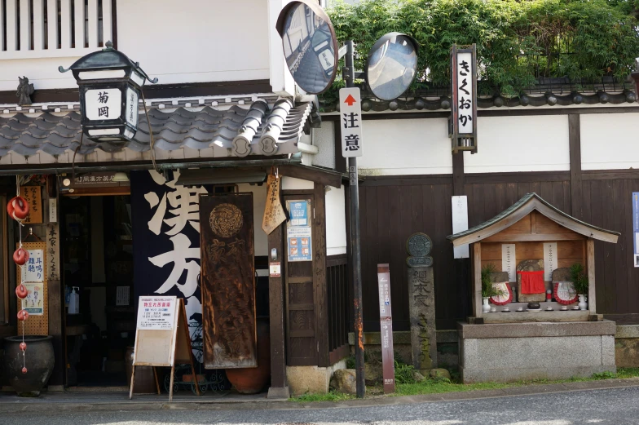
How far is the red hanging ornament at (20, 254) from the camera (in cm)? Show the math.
Endpoints: (21, 246), (21, 265)
Real size ~ 30.1 cm
Size in pixels = 265 - 246 = 19 px
Focal length ~ 680 px
Depth = focal length * real size / size in pixels = 680 * 30.1 / 19 = 1077.3 cm
